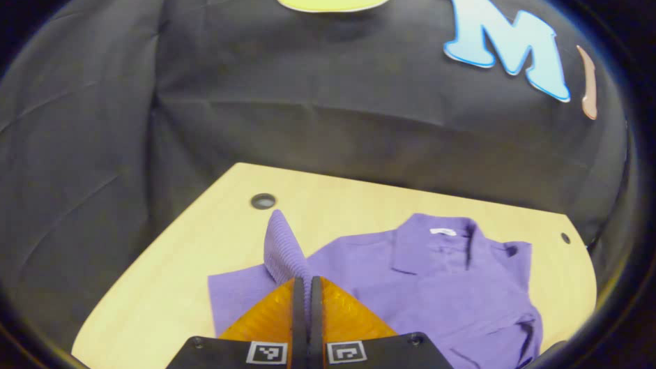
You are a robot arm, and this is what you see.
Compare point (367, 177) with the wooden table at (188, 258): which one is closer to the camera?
wooden table at (188, 258)
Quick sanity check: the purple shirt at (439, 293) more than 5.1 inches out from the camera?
Yes.
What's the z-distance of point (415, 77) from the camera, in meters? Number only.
0.43
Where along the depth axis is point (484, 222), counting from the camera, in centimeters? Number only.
45
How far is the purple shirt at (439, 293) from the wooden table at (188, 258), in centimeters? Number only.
40
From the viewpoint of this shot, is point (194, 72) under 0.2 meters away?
No.
